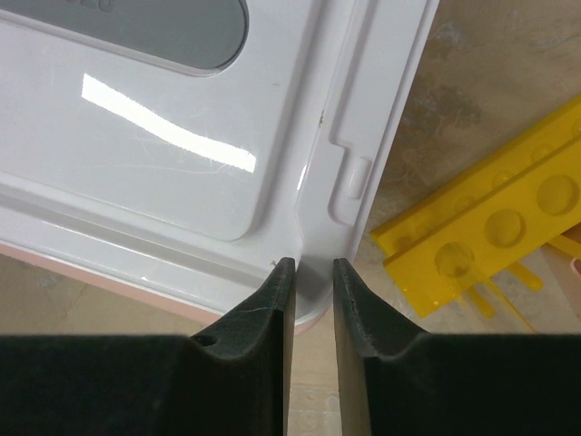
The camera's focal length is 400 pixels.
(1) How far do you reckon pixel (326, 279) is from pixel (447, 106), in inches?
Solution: 7.8 in
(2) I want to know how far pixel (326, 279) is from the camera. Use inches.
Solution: 5.9 in
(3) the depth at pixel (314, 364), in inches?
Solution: 13.3 in
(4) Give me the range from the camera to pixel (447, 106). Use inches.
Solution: 11.1 in
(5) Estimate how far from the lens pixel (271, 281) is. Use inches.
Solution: 4.6 in
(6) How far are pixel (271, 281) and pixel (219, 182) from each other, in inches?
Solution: 2.1 in
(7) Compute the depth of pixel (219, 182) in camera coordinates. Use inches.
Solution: 6.0 in
